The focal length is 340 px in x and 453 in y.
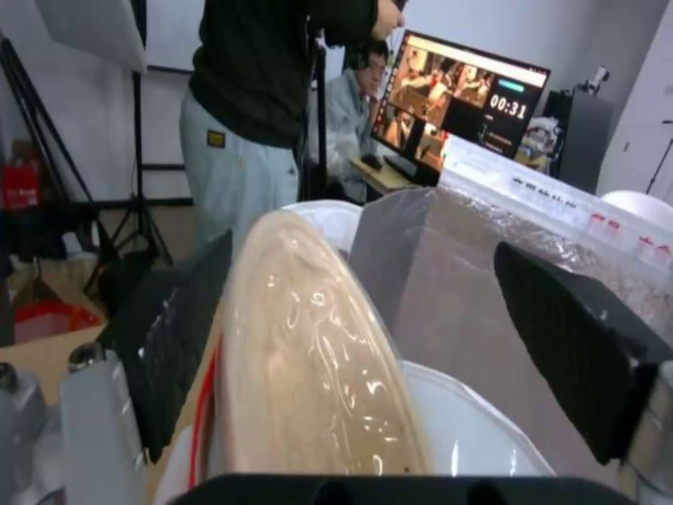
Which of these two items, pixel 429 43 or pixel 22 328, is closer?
pixel 22 328

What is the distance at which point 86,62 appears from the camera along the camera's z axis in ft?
6.75

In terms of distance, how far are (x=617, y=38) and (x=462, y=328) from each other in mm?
5454

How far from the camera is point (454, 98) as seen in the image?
128.8cm

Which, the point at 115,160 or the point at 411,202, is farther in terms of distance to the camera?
the point at 115,160

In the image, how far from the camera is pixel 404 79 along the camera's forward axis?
145.9 centimetres

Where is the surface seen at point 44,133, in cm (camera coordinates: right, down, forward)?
(-170.5, -52.4, 196.8)

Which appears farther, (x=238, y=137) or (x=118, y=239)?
(x=118, y=239)

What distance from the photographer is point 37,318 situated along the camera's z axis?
3.492ft

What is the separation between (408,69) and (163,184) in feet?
6.14

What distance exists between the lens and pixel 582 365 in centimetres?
8.6

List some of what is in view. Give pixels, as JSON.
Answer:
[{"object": "white plastic bowl", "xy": [477, 435]}, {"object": "beige paper bowl", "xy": [308, 350]}]

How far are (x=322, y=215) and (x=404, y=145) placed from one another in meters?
1.28

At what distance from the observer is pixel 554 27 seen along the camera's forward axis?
3811 mm

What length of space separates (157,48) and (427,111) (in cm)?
168.8

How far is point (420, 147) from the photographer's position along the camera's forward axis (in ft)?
4.58

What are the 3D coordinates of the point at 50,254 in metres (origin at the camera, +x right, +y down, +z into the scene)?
(-1.333, 0.006, 1.572)

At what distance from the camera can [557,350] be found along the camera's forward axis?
9.5cm
